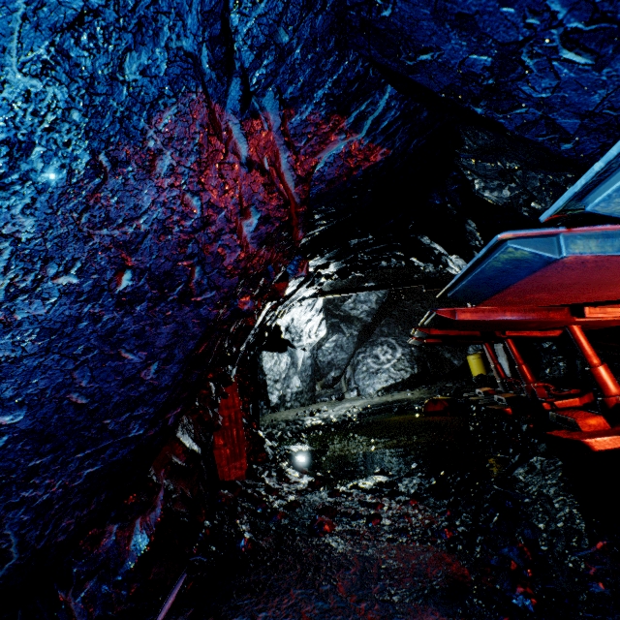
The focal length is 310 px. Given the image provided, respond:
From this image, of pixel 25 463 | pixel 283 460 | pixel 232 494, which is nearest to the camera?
pixel 25 463

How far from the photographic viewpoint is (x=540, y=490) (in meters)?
3.39

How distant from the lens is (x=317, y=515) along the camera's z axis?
3543 millimetres

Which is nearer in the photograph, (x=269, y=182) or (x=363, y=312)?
(x=269, y=182)

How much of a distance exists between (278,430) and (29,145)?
10.5m

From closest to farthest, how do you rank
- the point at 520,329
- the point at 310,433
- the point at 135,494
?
the point at 135,494, the point at 520,329, the point at 310,433

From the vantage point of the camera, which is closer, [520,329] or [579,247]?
[579,247]

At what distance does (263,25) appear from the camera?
4.62ft

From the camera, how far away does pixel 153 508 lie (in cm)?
296

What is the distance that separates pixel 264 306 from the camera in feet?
14.4

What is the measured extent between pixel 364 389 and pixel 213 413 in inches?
494

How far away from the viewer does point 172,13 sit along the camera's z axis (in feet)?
3.95

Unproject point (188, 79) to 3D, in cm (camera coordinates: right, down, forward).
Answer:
(-52, -98, 133)

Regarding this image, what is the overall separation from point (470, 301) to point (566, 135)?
2.56m

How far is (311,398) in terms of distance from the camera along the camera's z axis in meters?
15.7

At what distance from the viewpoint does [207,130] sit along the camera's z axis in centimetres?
149

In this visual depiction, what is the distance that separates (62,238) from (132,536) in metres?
2.78

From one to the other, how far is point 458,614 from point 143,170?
3.26 metres

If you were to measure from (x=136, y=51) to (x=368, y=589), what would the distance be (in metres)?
3.61

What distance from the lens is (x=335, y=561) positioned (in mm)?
2881

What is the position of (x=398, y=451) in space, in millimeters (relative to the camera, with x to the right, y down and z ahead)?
(1827, 2926, 6391)

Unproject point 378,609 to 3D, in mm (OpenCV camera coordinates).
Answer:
(490, 2150, 2223)

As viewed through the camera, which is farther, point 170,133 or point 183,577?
point 183,577
